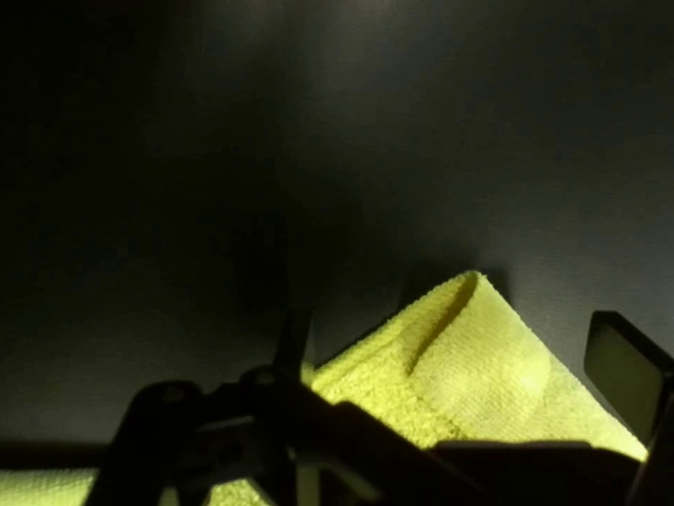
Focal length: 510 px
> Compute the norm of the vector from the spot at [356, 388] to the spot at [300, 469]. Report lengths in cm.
8.2 cm
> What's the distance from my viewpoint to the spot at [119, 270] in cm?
16.6 cm
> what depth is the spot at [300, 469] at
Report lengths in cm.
9.6 cm
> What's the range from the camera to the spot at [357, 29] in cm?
16.9 cm
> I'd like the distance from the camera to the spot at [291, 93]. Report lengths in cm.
16.8 cm
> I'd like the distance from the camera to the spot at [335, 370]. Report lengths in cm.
17.6 cm
